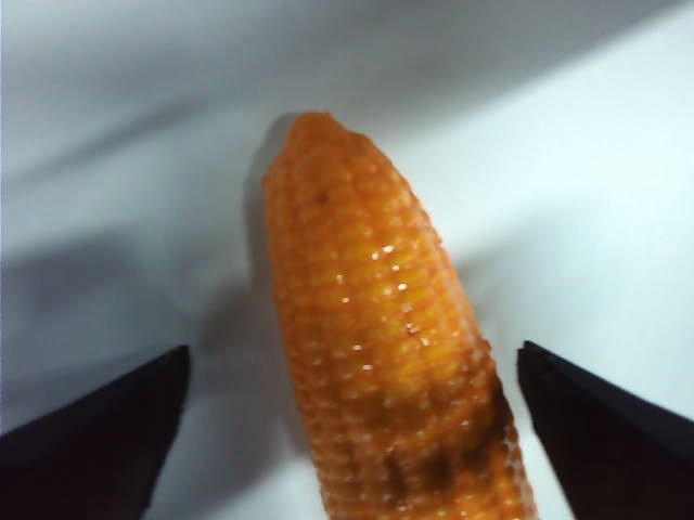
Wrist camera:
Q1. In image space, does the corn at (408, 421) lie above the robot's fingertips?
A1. no

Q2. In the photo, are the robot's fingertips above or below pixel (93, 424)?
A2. above

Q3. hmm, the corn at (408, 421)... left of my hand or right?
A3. right

